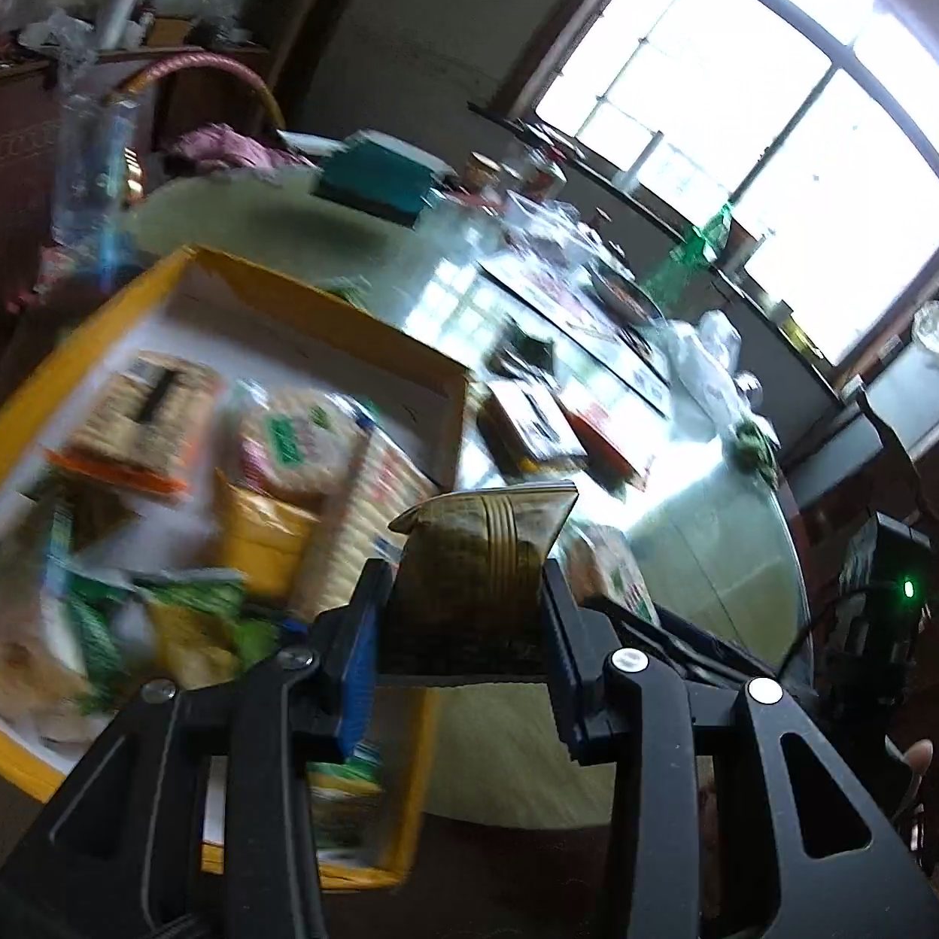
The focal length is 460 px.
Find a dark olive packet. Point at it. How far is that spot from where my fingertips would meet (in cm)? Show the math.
Where the fingertips would meet: at (458, 578), depth ≈ 13.1 cm
Dark olive packet: at (484, 555), depth ≈ 10.8 cm
Forward = object depth − fingertip depth = 10.8 − 13.1 = -2.3 cm
Right of the fingertips ≈ 0.6 cm
Down from the fingertips ≈ -1.2 cm
Straight-line distance = √(forward² + right² + down²) = √((-2.3)² + 0.6² + (-1.2)²) = 2.7 cm
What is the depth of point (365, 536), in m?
0.20
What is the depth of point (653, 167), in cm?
138.6
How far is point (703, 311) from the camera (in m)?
0.82
